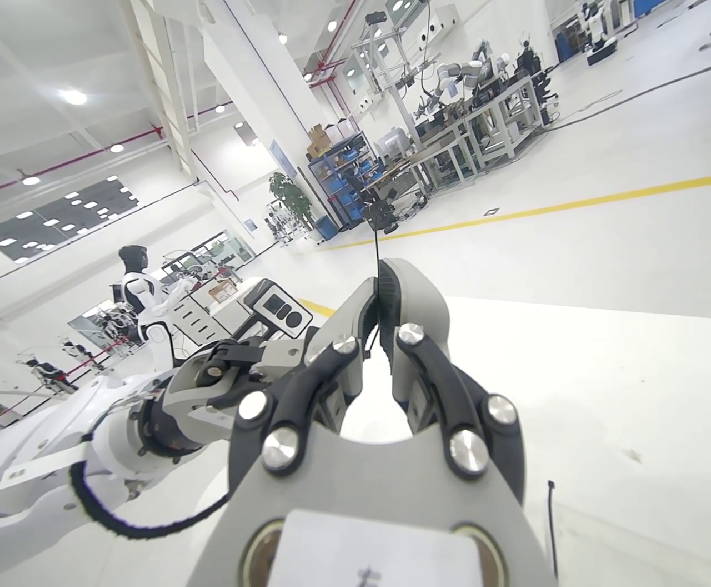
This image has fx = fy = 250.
[request] Identify whichever of the spot at pixel [300, 40] and the spot at pixel [610, 68] lies farther from the camera.
[reply] spot at pixel [300, 40]
[request] Identify whichever of the spot at pixel [230, 245] and the spot at pixel [571, 299] lies farther from the camera.
[reply] spot at pixel [230, 245]
[request] Identify whichever of the spot at pixel [341, 36] and the spot at pixel [617, 138] lies farther from the camera.
[reply] spot at pixel [341, 36]
